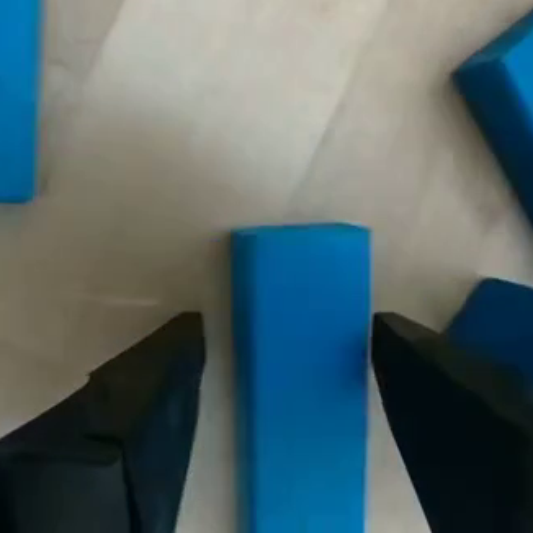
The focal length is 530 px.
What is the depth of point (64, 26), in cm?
8.6
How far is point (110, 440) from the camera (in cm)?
5.9
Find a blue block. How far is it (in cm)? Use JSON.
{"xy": [300, 360], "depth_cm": 9.5}
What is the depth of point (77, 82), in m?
0.088
